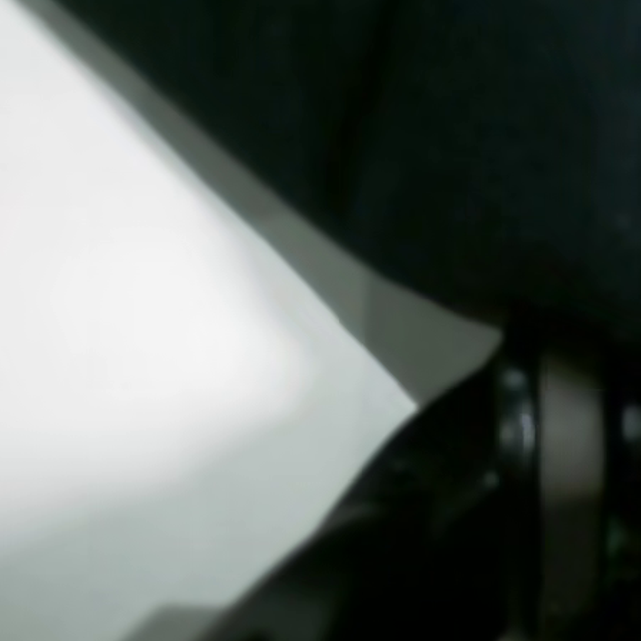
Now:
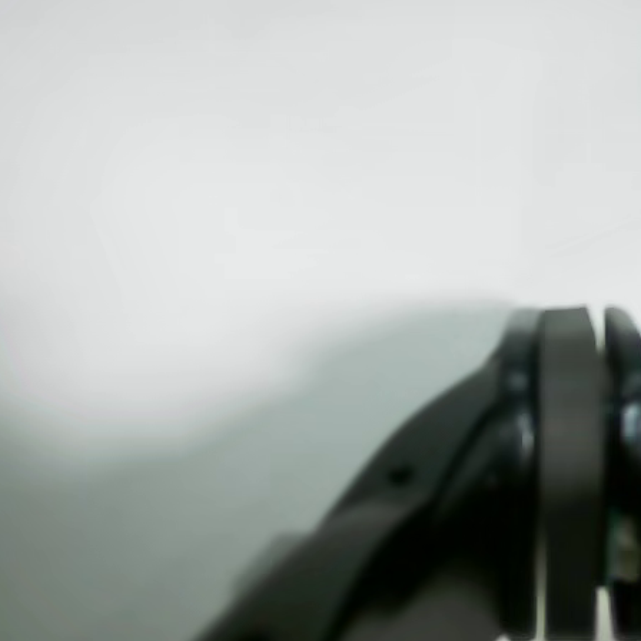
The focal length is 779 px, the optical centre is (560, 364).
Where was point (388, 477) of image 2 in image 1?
on the gripper
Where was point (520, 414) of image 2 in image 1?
on the gripper
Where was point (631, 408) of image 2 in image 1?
on the gripper
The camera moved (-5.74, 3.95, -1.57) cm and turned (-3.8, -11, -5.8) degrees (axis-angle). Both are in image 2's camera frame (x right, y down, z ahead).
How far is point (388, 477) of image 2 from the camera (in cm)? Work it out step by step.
In image 1: it moves with the camera, so can't triangulate
Depth by eye ≈ 8.6 cm
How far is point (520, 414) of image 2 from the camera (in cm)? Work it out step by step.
In image 1: it moves with the camera, so can't triangulate
Depth by eye ≈ 9.6 cm
